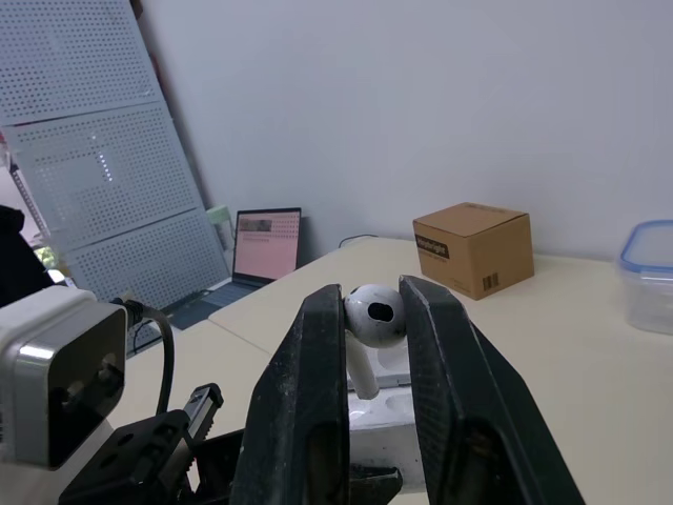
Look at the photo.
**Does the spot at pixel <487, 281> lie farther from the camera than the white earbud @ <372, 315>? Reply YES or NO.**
YES

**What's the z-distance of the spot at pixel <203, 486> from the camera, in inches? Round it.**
The spot at pixel <203, 486> sits 6 inches from the camera.

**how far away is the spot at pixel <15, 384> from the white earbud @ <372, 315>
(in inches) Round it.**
The real-world distance between the white earbud @ <372, 315> and the spot at pixel <15, 384> is approximately 4 inches.

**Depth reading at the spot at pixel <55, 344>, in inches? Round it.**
The spot at pixel <55, 344> lies at roughly 4 inches from the camera.

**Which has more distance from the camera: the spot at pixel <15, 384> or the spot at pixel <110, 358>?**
Depth comparison of the spot at pixel <110, 358> and the spot at pixel <15, 384>: the farther is the spot at pixel <110, 358>.

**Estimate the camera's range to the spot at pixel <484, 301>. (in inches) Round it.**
The spot at pixel <484, 301> is at a depth of 23 inches.

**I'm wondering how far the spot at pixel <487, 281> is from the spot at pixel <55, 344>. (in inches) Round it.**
The actual distance between the spot at pixel <55, 344> and the spot at pixel <487, 281> is close to 22 inches.

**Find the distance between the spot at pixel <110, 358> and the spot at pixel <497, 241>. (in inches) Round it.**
The 3D distance between the spot at pixel <110, 358> and the spot at pixel <497, 241> comes to 22 inches.

